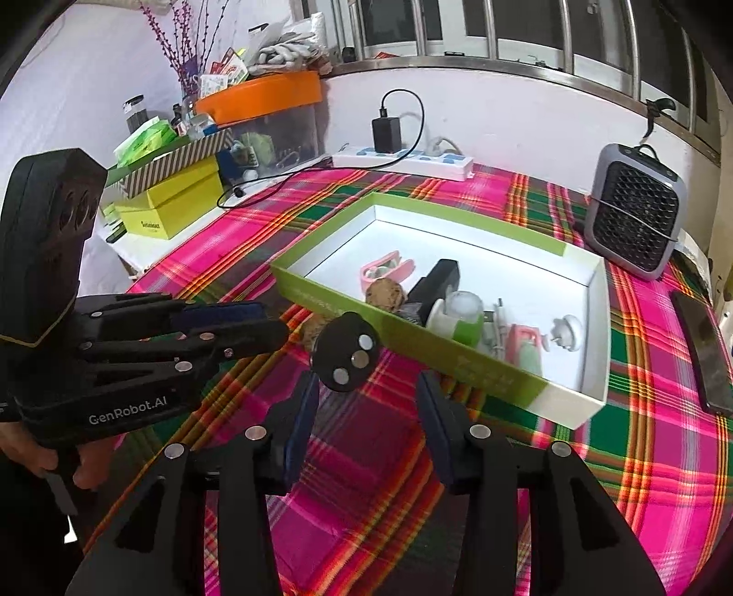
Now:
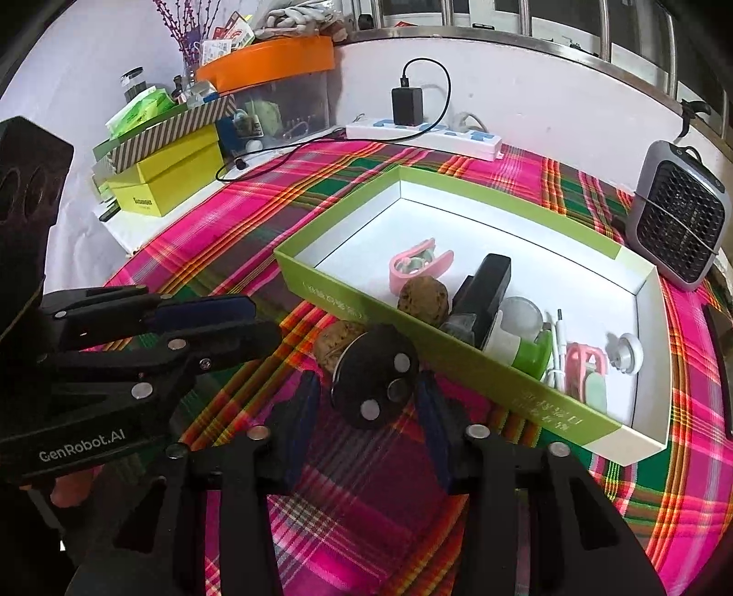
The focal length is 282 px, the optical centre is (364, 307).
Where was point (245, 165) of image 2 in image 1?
[243, 193]
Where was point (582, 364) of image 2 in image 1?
[517, 339]
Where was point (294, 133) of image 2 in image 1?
[286, 162]
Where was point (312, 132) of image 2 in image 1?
[303, 161]
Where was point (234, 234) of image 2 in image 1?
[236, 254]
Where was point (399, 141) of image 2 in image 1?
[379, 168]
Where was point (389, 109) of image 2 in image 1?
[370, 138]
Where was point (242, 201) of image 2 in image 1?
[241, 226]
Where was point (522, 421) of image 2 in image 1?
[468, 388]
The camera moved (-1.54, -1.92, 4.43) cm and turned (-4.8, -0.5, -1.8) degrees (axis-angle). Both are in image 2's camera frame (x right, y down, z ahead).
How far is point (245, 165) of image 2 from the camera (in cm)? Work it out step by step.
Match in image 1: (243, 193)
Lens distortion: too large to triangulate
Depth ≈ 39.7 cm
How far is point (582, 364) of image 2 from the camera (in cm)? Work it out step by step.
Match in image 1: (517, 339)
Lens distortion: too large to triangulate
Depth ≈ 10.8 cm
